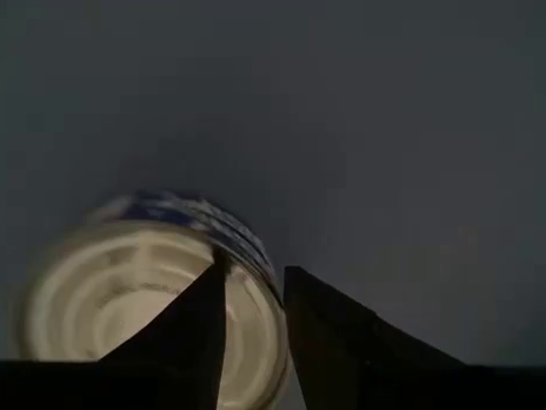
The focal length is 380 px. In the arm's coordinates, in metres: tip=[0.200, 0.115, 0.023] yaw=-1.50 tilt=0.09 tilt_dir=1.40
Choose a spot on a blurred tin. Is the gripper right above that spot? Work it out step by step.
Blurred tin: pixel (114, 301)
Going straight down, the gripper lands at: (255, 279)
Gap right in the picture ~ -0.038 m
Gap up in the picture ~ -0.004 m
Picture right, in the arm's axes = (cos(yaw), sin(yaw)) = (cos(-1.50), sin(-1.50)) = (0.071, -0.997)
Picture up, in the arm's axes = (-sin(yaw), cos(yaw)) = (0.997, 0.071)
Move = gap right * picture right + gap up * picture up = -0.038 * (0.071, -0.997) + (-0.004) * (0.997, 0.071) = (-0.007, 0.038) m
New position = tip + move = (0.200, 0.115) + (-0.007, 0.038) = (0.193, 0.153) m
Length of the move = sqrt((-0.007)**2 + 0.038**2) = 0.039 m
Lined up (within 0.02 m)? 0.039 >= 0.02, so no
